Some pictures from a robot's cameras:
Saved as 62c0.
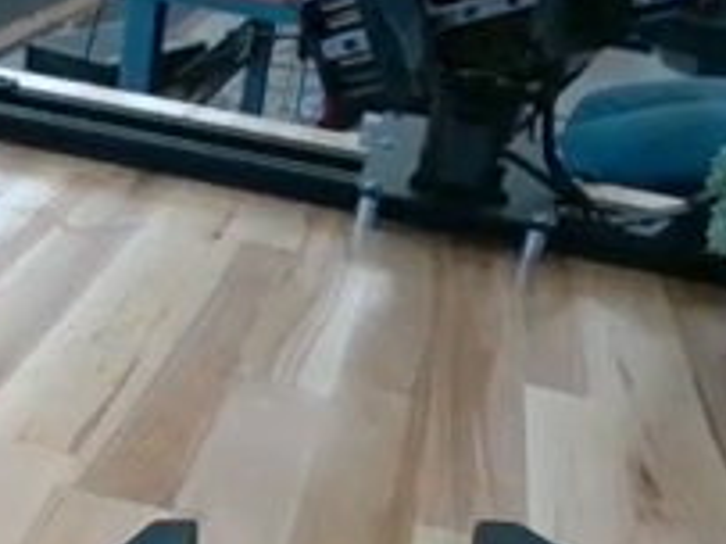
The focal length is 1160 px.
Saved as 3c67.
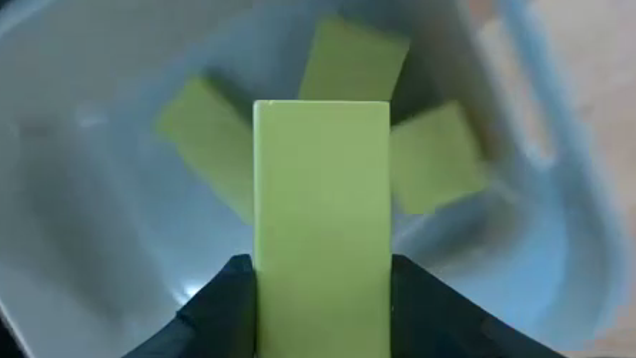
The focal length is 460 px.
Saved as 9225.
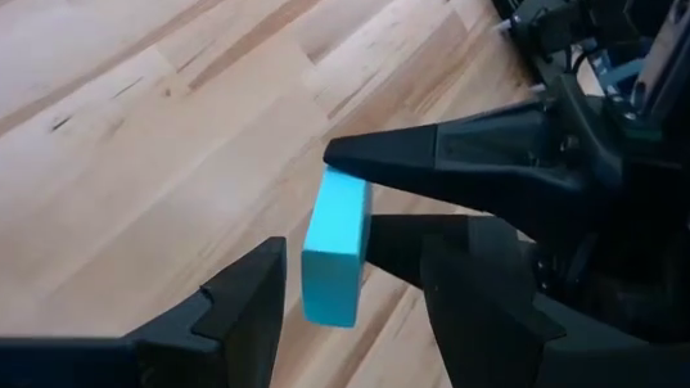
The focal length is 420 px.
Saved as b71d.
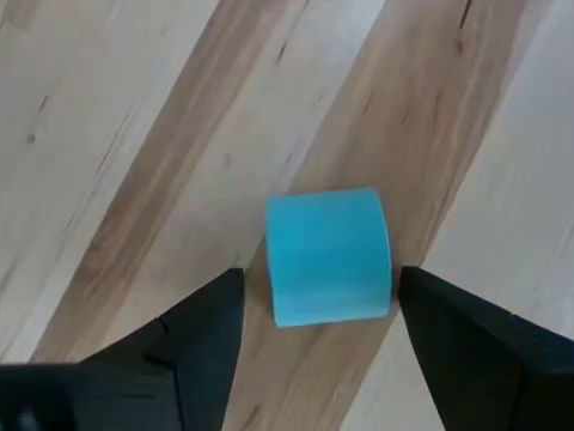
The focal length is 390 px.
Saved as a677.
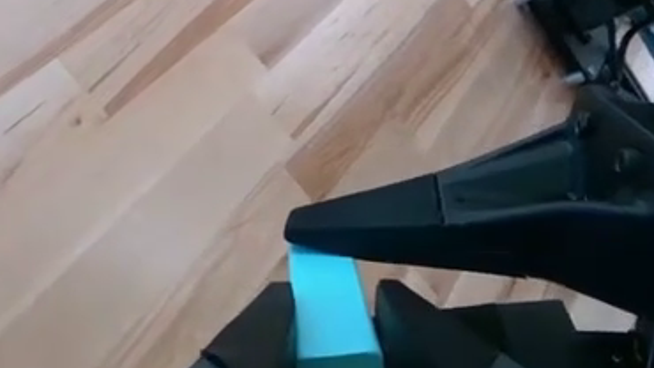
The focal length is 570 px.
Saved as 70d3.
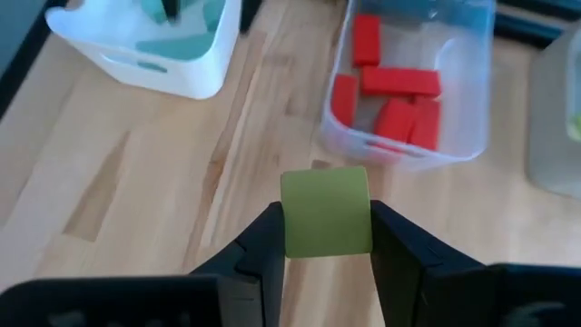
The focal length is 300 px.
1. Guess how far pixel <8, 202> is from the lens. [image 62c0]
roughly 669 mm
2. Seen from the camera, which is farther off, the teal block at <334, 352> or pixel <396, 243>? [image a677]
pixel <396, 243>
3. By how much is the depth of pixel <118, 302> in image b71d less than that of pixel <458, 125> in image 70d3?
233 mm
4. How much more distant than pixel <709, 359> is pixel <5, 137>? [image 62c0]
roughly 130 mm
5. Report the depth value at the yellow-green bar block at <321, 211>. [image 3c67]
roughly 97 mm
